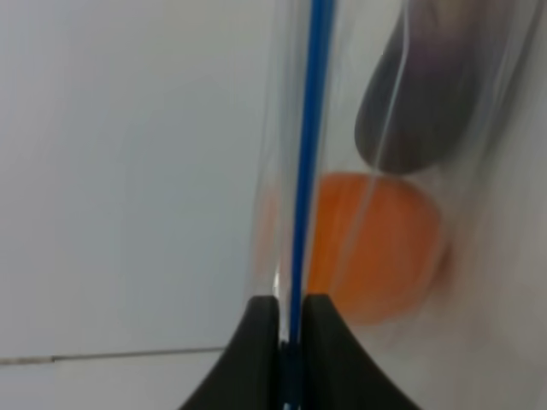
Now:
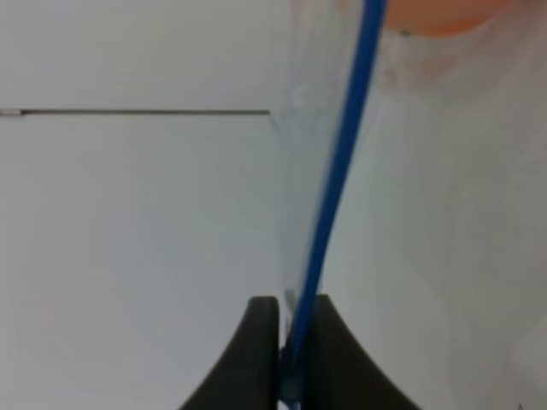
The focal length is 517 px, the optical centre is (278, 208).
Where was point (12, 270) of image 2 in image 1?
out of view
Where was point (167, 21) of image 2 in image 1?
[175, 278]
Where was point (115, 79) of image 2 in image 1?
[126, 324]
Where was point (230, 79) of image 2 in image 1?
[225, 322]
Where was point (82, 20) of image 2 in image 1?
[105, 278]
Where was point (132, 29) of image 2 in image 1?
[145, 284]
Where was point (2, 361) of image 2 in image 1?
out of view
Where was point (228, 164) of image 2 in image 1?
hidden
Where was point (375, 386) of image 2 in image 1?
on the gripper
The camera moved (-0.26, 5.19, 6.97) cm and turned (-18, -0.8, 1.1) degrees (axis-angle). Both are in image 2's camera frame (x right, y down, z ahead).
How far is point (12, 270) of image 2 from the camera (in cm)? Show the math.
In image 1: out of view, so can't triangulate
Depth by eye ~ 42.1 cm
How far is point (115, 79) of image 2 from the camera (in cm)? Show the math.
In image 1: (126, 324)
Lens distortion: small
With the camera's turn undone = (126, 324) rotated by (18, 0.8, -1.1) degrees = (138, 162)
Parallax in y = 162 - 79 = 83 px
Pixels from centre = 162 - 208 = -46 px
Depth = (focal length * move down - pixels from centre * move ahead) / parallax = (517 * 5.19 - (-46) * 6.97) / 83 = (2683.23 - (-320.62)) / 83 = 3003.85 / 83 = 36.2 cm
